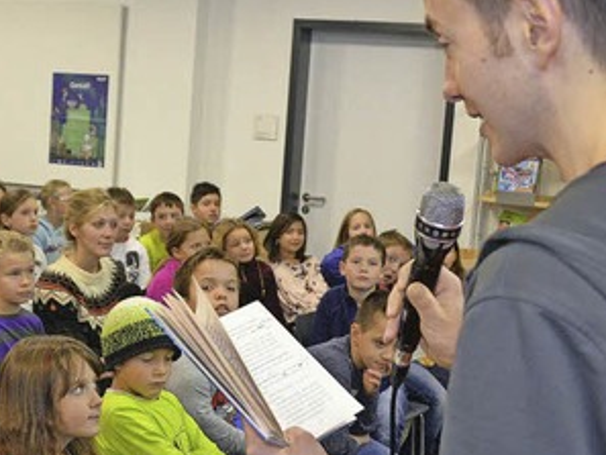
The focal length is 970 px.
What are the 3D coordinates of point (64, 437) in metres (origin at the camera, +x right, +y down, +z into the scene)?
(-0.56, 0.49, 2.24)

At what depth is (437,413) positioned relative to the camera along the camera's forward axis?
4.07 meters

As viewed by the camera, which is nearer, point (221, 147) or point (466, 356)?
point (466, 356)

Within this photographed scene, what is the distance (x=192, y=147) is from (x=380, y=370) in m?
3.56

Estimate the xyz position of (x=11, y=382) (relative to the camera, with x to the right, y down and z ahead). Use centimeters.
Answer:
(-68, 36, 224)

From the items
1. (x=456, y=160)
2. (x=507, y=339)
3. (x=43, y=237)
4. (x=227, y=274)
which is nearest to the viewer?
(x=507, y=339)

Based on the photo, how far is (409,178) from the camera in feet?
21.8

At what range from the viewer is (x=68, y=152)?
6.73 metres

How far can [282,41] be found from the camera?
6.61 metres

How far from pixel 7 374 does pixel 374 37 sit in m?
4.80

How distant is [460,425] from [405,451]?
135 inches

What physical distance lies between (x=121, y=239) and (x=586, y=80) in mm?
4140

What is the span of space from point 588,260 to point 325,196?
6093 millimetres

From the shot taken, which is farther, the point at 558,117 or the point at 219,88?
the point at 219,88

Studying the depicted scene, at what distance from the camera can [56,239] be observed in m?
5.32

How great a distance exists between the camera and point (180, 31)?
21.3ft

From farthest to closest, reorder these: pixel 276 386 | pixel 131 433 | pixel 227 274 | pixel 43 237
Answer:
pixel 43 237
pixel 227 274
pixel 131 433
pixel 276 386

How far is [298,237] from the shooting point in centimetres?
540

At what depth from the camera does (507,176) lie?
6.10m

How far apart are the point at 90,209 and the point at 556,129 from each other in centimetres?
330

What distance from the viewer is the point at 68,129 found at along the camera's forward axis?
22.1ft

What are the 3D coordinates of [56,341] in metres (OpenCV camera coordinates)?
(-0.60, 0.28, 2.34)

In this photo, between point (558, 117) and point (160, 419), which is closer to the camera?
point (558, 117)
